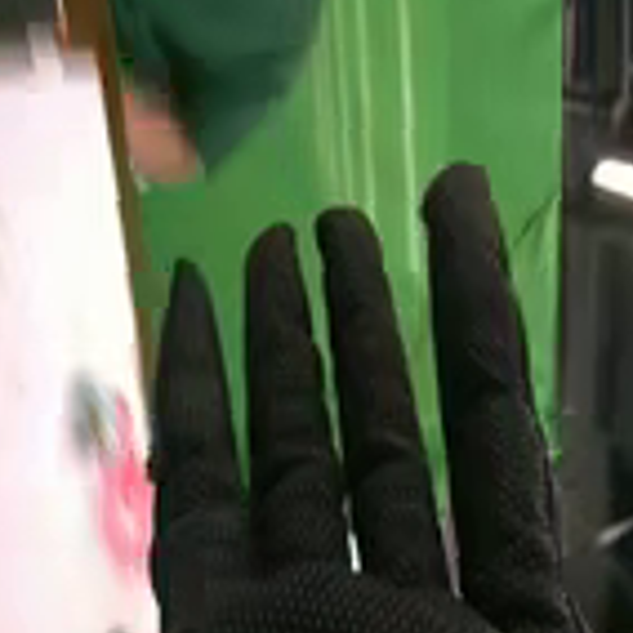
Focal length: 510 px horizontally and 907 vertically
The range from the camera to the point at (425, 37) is 1.5 m.
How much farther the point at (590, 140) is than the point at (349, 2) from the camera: 1.3 m.
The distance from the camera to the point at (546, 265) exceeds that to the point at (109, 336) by 1.2 m.
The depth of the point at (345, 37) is 1.5 m.
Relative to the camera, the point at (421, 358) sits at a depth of 1.6 m.
